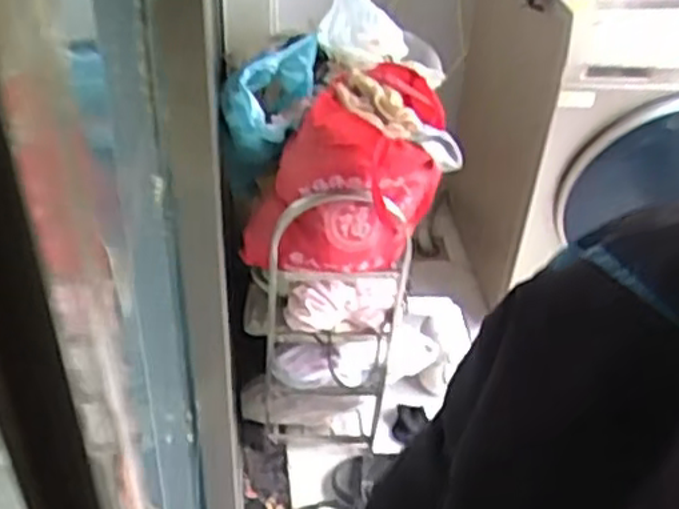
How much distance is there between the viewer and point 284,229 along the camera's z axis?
1317 millimetres

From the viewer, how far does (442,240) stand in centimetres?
221.8

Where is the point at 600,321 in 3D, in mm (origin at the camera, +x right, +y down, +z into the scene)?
(79, 21, 252)

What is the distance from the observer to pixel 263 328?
1.527 meters

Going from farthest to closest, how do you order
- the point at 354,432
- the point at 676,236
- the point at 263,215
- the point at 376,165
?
the point at 354,432 > the point at 263,215 > the point at 376,165 > the point at 676,236

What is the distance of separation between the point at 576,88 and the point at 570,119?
0.214 ft

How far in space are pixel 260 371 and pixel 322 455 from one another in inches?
8.77

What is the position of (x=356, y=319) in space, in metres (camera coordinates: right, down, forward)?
(0.031, 0.116, 1.467)

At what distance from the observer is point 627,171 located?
170.5 centimetres

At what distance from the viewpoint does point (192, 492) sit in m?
1.083

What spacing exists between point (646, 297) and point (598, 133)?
55.99 inches

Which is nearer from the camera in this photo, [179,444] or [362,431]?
[179,444]

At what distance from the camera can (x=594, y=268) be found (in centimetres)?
26.8

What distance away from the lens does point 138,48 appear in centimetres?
65.2

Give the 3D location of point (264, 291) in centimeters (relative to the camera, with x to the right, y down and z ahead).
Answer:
(-13.8, 6.8, 149.2)

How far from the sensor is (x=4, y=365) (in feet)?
0.990

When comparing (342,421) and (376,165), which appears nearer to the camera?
(376,165)

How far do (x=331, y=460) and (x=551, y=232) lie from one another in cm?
65.1

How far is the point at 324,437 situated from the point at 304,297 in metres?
0.404

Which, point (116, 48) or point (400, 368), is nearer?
point (116, 48)

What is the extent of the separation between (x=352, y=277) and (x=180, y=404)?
521 mm

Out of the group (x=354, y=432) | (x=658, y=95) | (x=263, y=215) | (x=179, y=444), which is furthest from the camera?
(x=354, y=432)

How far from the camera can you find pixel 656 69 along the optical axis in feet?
4.996
